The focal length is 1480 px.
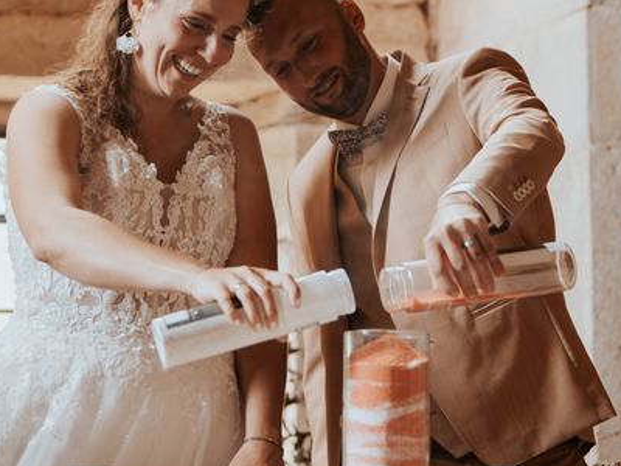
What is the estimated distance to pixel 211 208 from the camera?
236 centimetres

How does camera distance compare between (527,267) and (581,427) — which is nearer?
(527,267)

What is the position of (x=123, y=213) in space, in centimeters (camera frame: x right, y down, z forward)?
(-29, -3, 230)

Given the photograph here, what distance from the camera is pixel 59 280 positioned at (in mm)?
2322

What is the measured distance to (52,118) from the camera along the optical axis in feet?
7.32

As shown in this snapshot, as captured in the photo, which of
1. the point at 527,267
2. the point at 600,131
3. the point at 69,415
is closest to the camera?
the point at 527,267

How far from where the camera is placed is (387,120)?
2.47 m

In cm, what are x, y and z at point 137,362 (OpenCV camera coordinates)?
(-27, 20, 231)

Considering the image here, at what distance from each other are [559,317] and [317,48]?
1.90 ft

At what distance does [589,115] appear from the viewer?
3.53 m

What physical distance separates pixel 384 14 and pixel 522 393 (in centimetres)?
208

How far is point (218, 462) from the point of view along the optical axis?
229cm

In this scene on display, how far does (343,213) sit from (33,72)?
1.77 m

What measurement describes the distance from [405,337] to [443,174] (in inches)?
31.6

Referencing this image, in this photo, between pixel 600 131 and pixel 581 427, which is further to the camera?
pixel 600 131

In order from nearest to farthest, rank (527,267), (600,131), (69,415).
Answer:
1. (527,267)
2. (69,415)
3. (600,131)

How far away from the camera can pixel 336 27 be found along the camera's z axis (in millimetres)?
2406

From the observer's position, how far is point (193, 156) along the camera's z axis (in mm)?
2385

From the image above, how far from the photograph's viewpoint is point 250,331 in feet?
5.56

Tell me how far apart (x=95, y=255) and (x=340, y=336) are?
523 mm

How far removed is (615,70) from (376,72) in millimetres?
1249

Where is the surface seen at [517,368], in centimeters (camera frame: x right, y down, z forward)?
(32, 21, 230)
